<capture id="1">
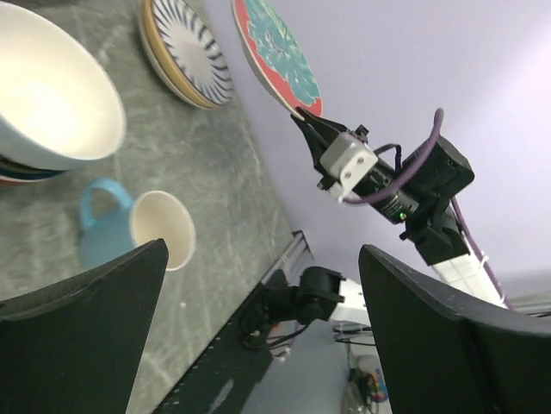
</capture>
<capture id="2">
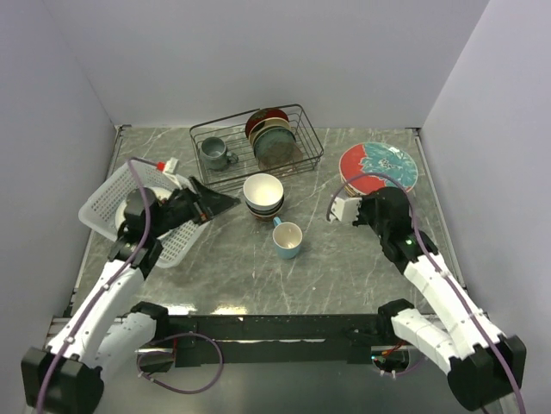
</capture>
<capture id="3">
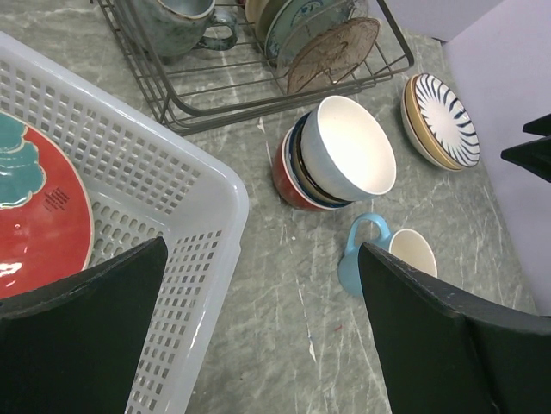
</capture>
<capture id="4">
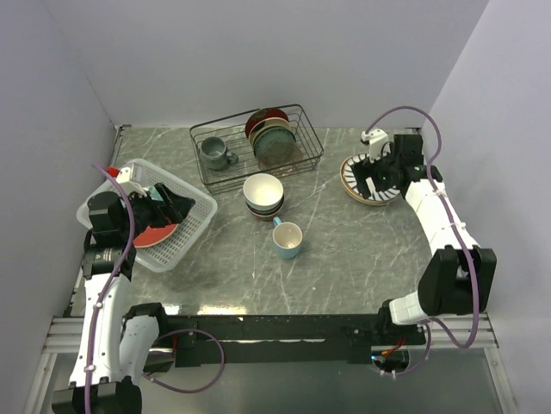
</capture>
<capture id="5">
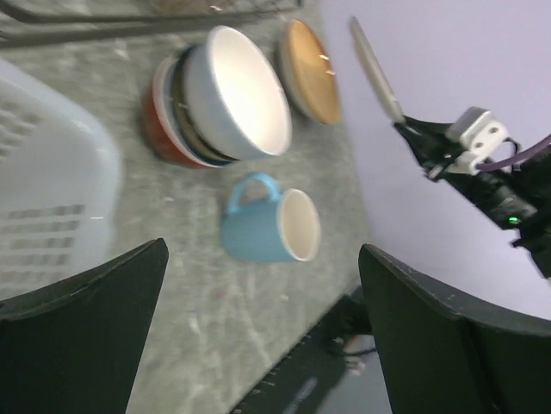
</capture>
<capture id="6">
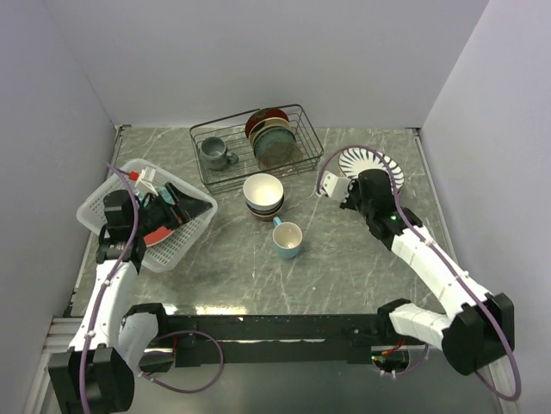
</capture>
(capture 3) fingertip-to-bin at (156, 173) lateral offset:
10.3 centimeters left
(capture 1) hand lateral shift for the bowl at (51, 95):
17.4 centimeters left
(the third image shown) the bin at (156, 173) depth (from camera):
30.5 centimeters
